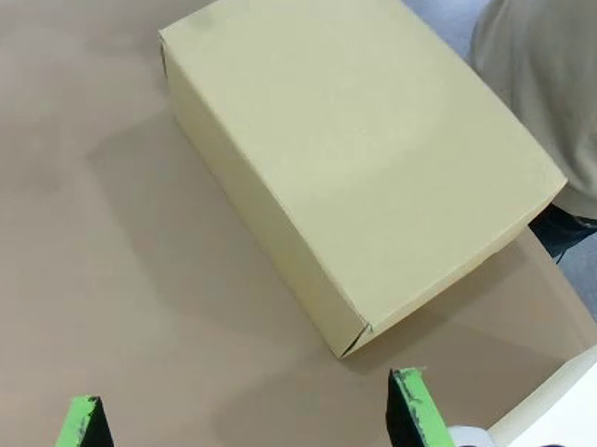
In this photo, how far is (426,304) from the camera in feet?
1.650

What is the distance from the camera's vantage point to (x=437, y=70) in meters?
0.481

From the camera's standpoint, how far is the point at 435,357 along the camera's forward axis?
18.93 inches

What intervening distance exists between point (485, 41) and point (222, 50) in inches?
15.71

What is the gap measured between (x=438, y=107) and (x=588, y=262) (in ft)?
4.307

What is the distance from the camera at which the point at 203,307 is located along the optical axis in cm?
48.2

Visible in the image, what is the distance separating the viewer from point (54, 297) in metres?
0.471

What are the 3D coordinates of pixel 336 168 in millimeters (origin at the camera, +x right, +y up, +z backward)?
(31, 43, -420)

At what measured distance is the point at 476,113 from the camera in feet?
1.516

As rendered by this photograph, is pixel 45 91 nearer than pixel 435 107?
No

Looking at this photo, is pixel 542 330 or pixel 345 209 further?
pixel 542 330

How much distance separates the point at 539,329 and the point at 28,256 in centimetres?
52.6

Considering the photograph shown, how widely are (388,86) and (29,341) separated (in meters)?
0.410

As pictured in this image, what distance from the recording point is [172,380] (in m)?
0.449

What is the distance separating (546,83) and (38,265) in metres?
0.603

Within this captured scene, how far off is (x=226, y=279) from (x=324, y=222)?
14.2cm

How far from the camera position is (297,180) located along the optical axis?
411 mm

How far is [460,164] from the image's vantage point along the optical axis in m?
0.433

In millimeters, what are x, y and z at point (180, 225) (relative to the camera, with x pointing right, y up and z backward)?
(-117, -2, -516)

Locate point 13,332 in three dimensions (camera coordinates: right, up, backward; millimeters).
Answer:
(-271, -106, -450)
